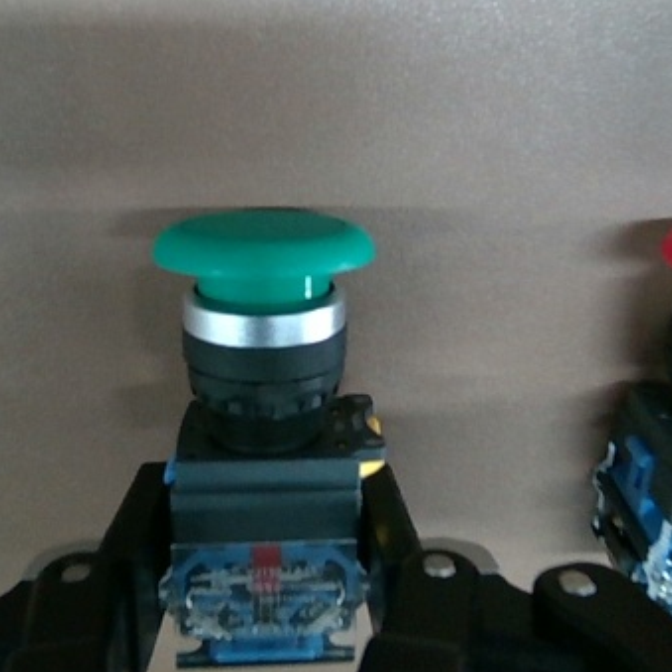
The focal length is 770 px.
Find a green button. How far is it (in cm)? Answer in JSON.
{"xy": [266, 260], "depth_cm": 12.5}
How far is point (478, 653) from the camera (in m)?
0.104
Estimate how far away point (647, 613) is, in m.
0.102
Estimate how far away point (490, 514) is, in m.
0.174
